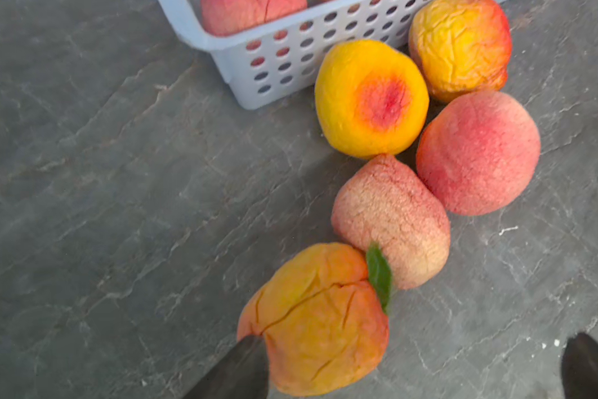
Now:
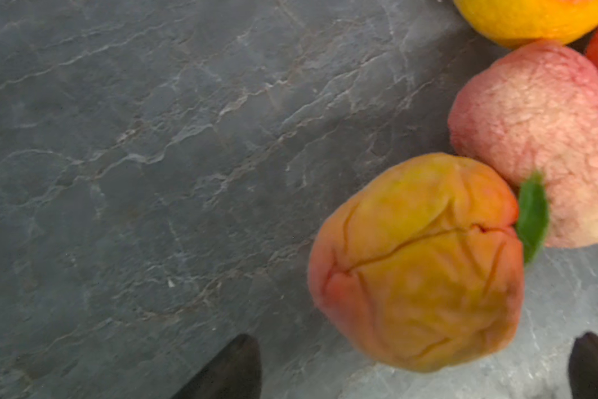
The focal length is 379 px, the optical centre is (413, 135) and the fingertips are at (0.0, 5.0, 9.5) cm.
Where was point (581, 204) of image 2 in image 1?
[405, 255]
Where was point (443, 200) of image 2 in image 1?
[312, 273]
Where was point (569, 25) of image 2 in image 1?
[391, 144]
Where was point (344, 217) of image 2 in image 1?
[256, 300]
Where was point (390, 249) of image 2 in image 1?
[284, 313]
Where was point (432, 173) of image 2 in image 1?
[307, 258]
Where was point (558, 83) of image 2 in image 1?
[381, 184]
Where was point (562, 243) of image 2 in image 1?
[406, 284]
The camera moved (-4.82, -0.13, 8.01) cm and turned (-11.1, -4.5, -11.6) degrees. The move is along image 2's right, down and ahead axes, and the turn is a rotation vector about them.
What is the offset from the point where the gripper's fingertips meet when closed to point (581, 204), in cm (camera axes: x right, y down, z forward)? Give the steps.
In image 1: (405, 255)
Lens distortion: small
Corrected for the turn = (405, 255) rotated by (11.1, 4.5, 11.6) degrees = (419, 177)
Parallax in x = 419 - 581 = -162 px
Pixels from centre = 419 - 413 = 6 px
Depth = (focal length × move right - pixels from centre × move ahead) / parallax = (379 × (-4.82) - 6 × 8.01) / (-162) = (-1826.78 - 48.06) / (-162) = -1874.84 / (-162) = 11.6 cm
Right of the camera = (x - centre x) × depth / focal length = (581 - 413) × 11.6 / 379 = 5.1 cm
Down from the camera = (y - centre y) × depth / focal length = (204 - 135) × 11.6 / 379 = 2.1 cm
From the fingertips = (right, down, depth) - fingertips = (5.1, 2.1, 11.6) - (0.0, 5.0, 9.5) = (5.1, -2.9, 2.1) cm
If I closed now, would that point be between the fingertips? no
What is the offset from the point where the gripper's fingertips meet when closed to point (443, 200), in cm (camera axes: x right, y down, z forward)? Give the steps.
In image 1: (312, 273)
Lens distortion: small
Corrected for the turn = (312, 273) rotated by (11.1, 4.5, 11.6) degrees = (330, 175)
Parallax in x = 330 - 443 = -113 px
Pixels from centre = 330 - 413 = -83 px
Depth = (focal length × move right - pixels from centre × move ahead) / parallax = (379 × (-4.82) - (-83) × 8.01) / (-113) = (-1826.78 - (-664.83)) / (-113) = -1161.95 / (-113) = 10.3 cm
Right of the camera = (x - centre x) × depth / focal length = (443 - 413) × 10.3 / 379 = 0.8 cm
Down from the camera = (y - centre y) × depth / focal length = (200 - 135) × 10.3 / 379 = 1.8 cm
From the fingertips = (right, down, depth) - fingertips = (0.8, 1.8, 10.3) - (0.0, 5.0, 9.5) = (0.8, -3.2, 0.8) cm
If I closed now, would that point be between the fingertips? no
